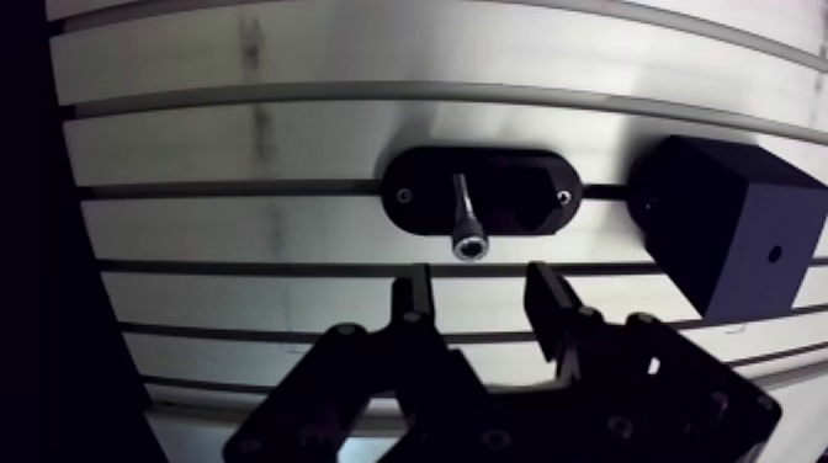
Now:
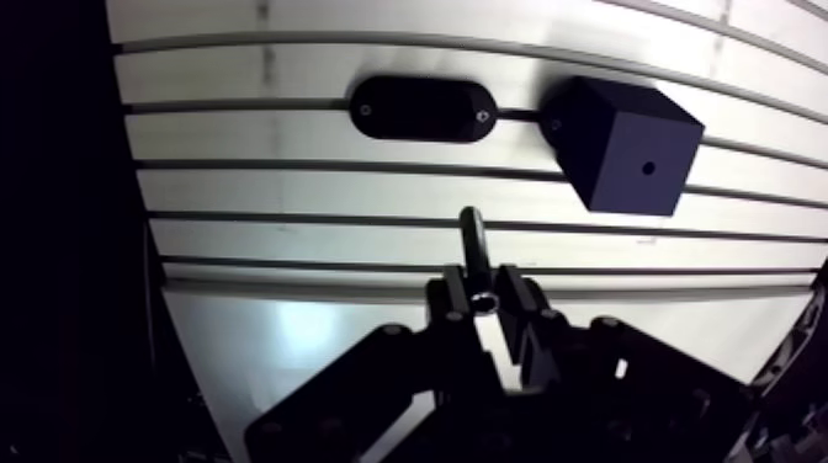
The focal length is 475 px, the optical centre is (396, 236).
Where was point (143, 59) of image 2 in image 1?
[100, 126]
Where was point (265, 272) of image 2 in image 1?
hidden
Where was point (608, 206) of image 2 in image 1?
[726, 310]
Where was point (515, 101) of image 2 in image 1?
[599, 174]
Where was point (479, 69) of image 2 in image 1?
[554, 132]
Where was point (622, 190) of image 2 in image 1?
[744, 285]
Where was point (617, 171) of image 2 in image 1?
[742, 262]
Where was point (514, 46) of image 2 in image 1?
[595, 98]
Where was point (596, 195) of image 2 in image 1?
[715, 298]
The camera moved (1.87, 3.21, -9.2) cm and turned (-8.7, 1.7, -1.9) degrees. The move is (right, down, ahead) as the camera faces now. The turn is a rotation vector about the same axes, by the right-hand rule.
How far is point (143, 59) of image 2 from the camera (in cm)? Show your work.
In image 1: (100, 126)
Lens distortion: too large to triangulate
Depth ≈ 29.5 cm
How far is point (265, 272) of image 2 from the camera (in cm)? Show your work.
In image 1: hidden, so can't triangulate
Depth ≈ 41.9 cm
